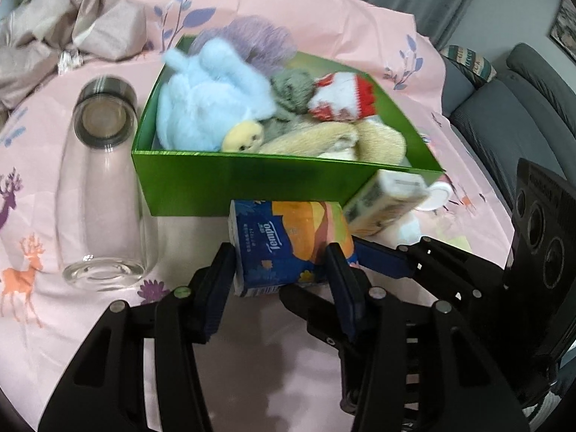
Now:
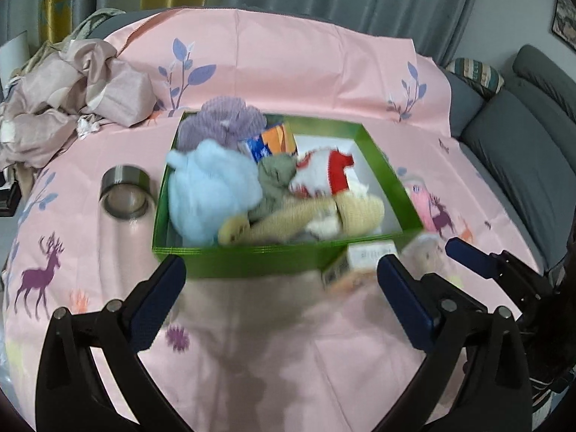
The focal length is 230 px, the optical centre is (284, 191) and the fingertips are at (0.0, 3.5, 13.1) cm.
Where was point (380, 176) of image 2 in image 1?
[391, 121]
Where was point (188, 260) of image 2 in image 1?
[181, 172]
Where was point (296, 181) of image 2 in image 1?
[318, 98]
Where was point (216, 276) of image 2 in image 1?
[212, 207]
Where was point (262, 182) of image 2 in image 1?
[273, 99]
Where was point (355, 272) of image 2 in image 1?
[389, 201]
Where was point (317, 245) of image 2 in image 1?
[345, 164]
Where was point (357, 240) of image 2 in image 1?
[386, 167]
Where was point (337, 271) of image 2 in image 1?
[362, 204]
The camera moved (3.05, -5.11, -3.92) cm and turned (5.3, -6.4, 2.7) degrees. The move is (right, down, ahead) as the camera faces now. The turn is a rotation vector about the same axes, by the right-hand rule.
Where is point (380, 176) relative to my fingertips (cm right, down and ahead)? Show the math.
Match in image 1: (391, 121)
Lens distortion: too large to triangulate
Depth ≈ 30.0 cm
Right of the camera ≈ 13.3 cm
Down from the camera ≈ -2.0 cm
From the fingertips = (right, down, depth) − fingertips = (13.3, -2.0, 30.0) − (0.0, 3.5, 13.1) = (13.3, -5.5, 16.9) cm
Between the fingers? no
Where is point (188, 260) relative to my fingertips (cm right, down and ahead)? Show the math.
Match in image 1: (181, 172)
Lens distortion: too large to triangulate
Depth ≈ 16.7 cm
Right of the camera ≈ -7.7 cm
Down from the camera ≈ 5.5 cm
From the fingertips = (right, down, depth) − fingertips = (-7.7, 5.5, 16.7) − (0.0, 3.5, 13.1) = (-7.7, 2.0, 3.6) cm
Between the fingers? no
